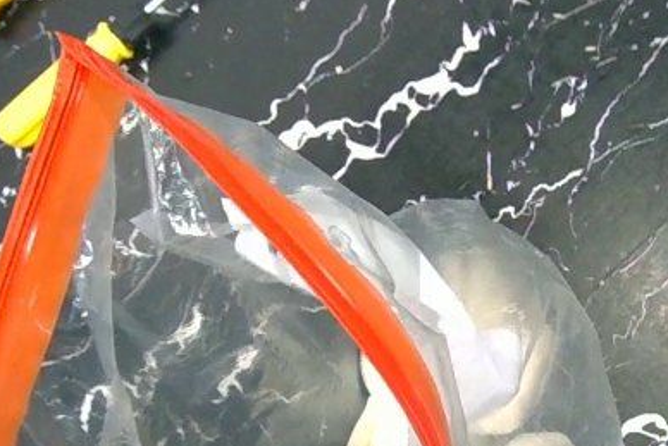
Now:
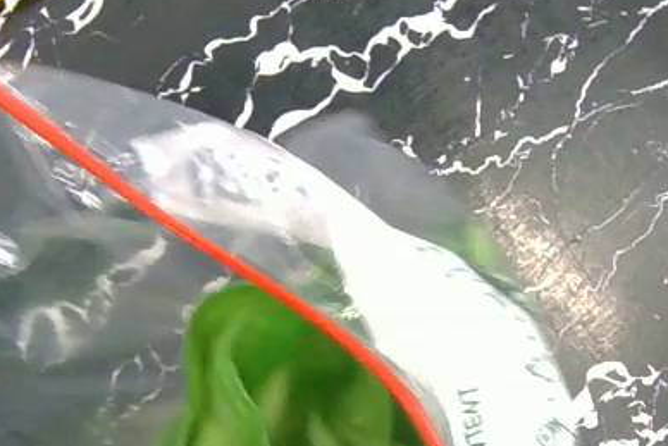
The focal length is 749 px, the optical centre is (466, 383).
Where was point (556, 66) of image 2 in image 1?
[567, 109]
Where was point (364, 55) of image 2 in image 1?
[375, 123]
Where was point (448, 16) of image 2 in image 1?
[454, 75]
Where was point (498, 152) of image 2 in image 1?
[511, 202]
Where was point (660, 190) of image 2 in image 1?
out of view
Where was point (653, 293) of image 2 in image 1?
out of view
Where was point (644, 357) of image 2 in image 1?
out of view
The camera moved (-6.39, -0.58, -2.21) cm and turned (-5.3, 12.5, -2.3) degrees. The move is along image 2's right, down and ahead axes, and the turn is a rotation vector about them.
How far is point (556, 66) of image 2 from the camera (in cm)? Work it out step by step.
Same point in image 1: (567, 109)
Lens distortion: small
With the camera's turn undone = (567, 109) rotated by (5.3, -12.5, 2.3) degrees = (416, 31)
Parallax in x = 416 − 556 = -140 px
Pixels from centre = 416 − 466 = -50 px
Depth = (focal length × move right − pixels from centre × move ahead) / parallax = (749 × (-6.39) − (-50) × (-2.21)) / (-140) = (-4786.11 − 110.5) / (-140) = -4896.61 / (-140) = 35.0 cm
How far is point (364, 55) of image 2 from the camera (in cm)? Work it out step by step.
Same point in image 1: (375, 123)
Lens distortion: small
With the camera's turn undone = (375, 123) rotated by (5.3, -12.5, 2.3) degrees = (208, 19)
Parallax in x = 208 − 364 = -156 px
Pixels from centre = 208 − 466 = -258 px
Depth = (focal length × move right − pixels from centre × move ahead) / parallax = (749 × (-6.39) − (-258) × (-2.21)) / (-156) = (-4786.11 − 570.18) / (-156) = -5356.29 / (-156) = 34.3 cm
